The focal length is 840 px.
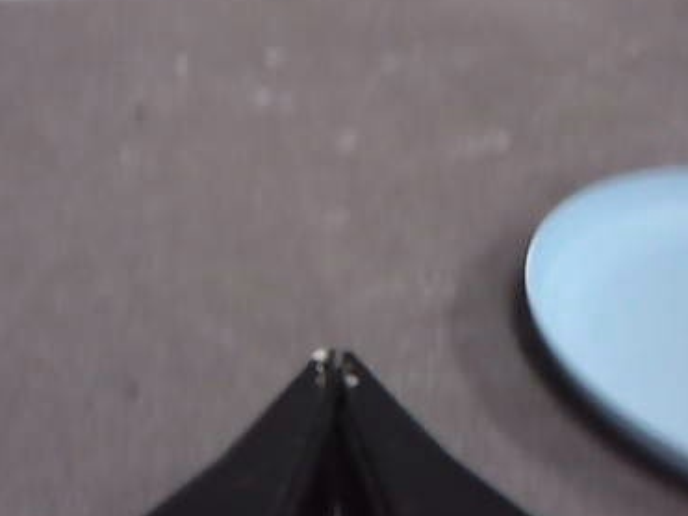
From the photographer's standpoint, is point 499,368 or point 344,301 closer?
point 499,368

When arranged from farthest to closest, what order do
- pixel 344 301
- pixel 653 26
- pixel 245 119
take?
pixel 653 26 → pixel 245 119 → pixel 344 301

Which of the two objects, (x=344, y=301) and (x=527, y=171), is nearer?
(x=344, y=301)

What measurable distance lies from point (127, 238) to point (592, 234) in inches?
8.13

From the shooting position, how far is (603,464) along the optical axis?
0.276m

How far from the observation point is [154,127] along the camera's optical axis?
1.562 feet

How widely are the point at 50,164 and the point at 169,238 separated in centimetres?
10.1

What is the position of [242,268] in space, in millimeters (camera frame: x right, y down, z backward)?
(-44, 4, -363)

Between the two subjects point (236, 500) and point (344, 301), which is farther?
point (344, 301)

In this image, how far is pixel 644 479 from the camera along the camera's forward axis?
272 mm

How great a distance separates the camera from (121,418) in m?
0.289

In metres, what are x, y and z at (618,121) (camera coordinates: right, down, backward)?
(0.161, -0.080, -0.492)

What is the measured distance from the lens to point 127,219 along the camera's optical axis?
1.290 feet

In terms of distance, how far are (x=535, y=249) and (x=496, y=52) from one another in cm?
28.1

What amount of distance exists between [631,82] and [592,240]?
21.9 cm

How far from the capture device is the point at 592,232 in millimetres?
366

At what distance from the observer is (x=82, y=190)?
16.37 inches

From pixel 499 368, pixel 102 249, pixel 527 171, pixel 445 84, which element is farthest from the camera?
pixel 445 84

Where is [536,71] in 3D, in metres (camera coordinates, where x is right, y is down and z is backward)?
(0.128, -0.124, -0.554)

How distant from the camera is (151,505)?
0.259m

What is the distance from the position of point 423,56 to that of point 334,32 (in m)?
0.078

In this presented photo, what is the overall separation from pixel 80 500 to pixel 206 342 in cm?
8.0

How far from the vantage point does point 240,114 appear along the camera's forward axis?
0.495 m
